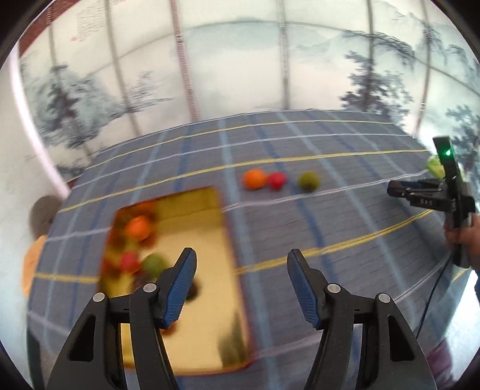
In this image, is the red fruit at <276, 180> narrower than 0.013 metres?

no

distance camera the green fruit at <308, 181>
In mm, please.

around 291 millimetres

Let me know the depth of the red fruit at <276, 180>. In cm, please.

around 30.5 centimetres

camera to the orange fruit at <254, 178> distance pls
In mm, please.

around 309 millimetres

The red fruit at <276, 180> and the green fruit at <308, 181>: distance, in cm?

around 5.5 centimetres

